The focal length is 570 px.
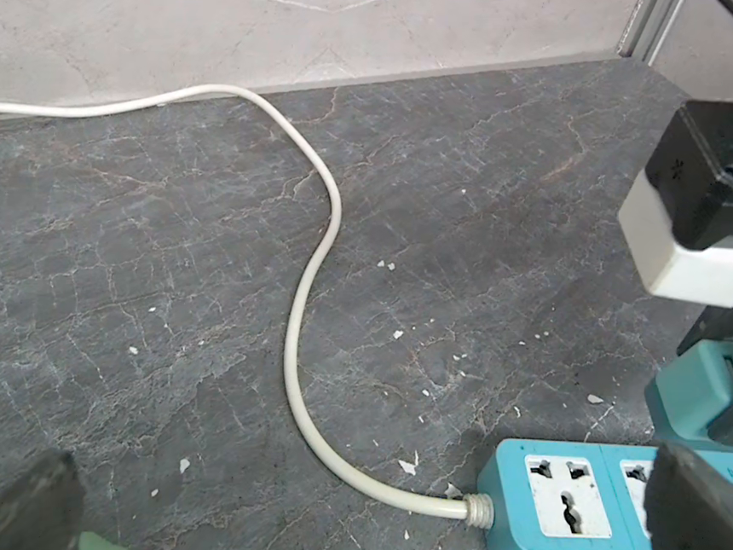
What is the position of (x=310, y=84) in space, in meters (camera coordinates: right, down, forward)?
(-0.058, -0.186, 0.570)

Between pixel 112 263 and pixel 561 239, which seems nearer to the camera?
pixel 112 263

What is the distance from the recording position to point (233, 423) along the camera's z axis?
317mm

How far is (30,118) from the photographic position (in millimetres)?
437

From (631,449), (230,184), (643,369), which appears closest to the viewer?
(631,449)

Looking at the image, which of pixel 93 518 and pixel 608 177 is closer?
pixel 93 518

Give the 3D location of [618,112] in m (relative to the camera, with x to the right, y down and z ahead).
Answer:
(0.273, -0.167, 0.601)

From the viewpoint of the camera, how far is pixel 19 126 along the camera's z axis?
42.9cm

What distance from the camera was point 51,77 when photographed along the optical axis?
455 mm

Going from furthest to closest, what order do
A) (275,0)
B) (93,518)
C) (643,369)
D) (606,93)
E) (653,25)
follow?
(653,25) → (606,93) → (275,0) → (643,369) → (93,518)

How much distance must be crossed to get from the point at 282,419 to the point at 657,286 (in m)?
0.210

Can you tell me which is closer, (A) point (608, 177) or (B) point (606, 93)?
(A) point (608, 177)

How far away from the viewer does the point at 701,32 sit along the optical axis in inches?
26.59

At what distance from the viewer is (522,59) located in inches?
26.89

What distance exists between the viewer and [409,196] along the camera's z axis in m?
0.455

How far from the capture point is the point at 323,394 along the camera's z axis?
1.100 feet

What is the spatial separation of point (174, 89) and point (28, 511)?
1.571 feet

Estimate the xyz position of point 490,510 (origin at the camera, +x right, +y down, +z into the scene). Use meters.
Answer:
(0.059, 0.101, 0.296)

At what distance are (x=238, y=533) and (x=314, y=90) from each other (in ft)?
1.194

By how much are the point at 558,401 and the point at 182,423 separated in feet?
0.701

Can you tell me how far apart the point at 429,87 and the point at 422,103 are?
3.3 cm

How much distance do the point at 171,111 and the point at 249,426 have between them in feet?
0.909

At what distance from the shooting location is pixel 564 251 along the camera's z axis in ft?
1.459
